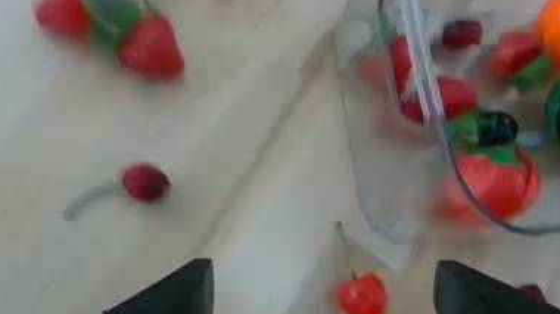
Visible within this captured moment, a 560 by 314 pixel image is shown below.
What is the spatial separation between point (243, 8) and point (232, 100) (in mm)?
59

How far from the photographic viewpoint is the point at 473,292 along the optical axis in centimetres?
8.6

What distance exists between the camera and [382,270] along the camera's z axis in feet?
0.858

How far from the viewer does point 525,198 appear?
25.2 cm

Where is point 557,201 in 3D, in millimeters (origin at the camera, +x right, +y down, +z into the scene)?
(178, 28, 301)

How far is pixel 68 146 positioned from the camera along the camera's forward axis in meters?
0.242

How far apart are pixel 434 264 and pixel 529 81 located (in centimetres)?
14.2

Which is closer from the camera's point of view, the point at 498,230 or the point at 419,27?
the point at 419,27

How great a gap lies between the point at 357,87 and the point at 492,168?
0.090 metres

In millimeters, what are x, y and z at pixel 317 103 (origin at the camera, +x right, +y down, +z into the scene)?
(22, -30, 282)

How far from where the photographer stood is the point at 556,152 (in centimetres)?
31.0

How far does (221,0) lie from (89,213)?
142mm

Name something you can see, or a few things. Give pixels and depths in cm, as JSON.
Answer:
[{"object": "tupperware", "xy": [397, 207], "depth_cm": 27.4}, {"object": "cherry", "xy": [364, 295], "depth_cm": 23.8}]

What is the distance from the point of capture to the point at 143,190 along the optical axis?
22.8cm

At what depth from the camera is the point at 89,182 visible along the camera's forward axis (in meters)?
0.239

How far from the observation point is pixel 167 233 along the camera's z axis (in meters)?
0.241

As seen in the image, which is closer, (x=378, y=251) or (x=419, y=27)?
(x=419, y=27)

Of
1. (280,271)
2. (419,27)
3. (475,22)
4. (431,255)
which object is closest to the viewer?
(419,27)
